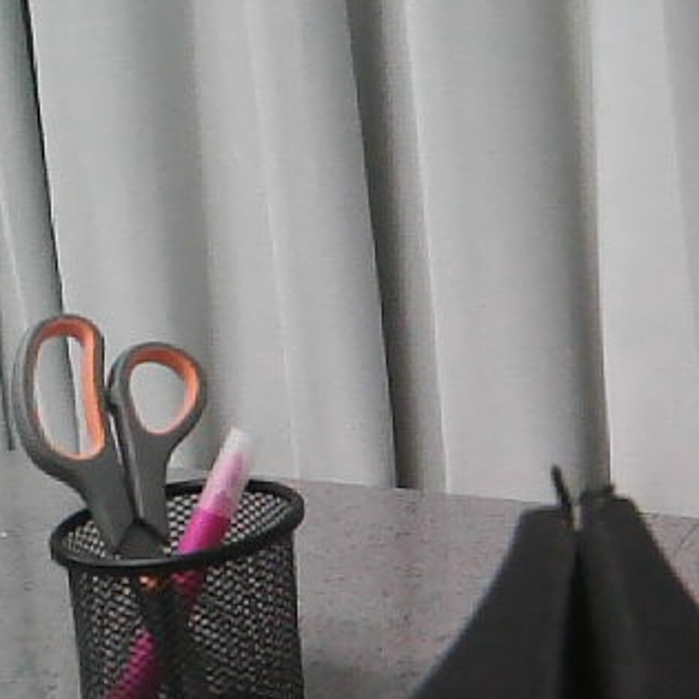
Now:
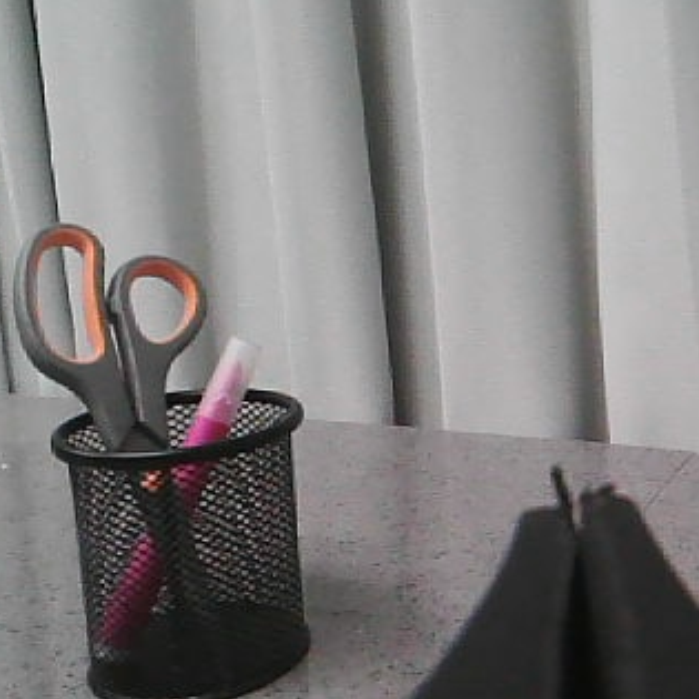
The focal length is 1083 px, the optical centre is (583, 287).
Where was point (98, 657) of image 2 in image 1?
out of view
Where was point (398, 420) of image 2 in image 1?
[400, 482]
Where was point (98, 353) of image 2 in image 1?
[98, 448]
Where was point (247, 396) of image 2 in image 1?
[248, 486]
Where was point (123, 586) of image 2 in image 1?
[122, 685]
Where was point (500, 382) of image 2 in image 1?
[503, 443]
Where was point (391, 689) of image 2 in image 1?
out of view
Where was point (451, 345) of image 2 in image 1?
[454, 404]
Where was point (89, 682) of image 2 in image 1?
out of view
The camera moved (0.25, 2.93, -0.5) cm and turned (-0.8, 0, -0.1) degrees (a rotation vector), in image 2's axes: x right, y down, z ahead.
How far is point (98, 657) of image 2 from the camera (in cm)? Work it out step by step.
Match in image 1: out of view, so can't triangulate
Depth ≈ 39.8 cm
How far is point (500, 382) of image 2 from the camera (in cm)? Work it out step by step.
Match in image 1: (503, 443)
Lens distortion: small
Without the rotation = (503, 443) rotated by (0.8, 0, 0.1) degrees = (503, 427)
Parallax in y = 427 − 382 = 45 px
Pixels from centre = 427 − 287 = 140 px
Depth = (focal length × move down − pixels from centre × move ahead) / parallax = (1083 × 2.93 − 140 × (-0.5)) / 45 = (3173.19 − (-70)) / 45 = 3243.19 / 45 = 72.1 cm
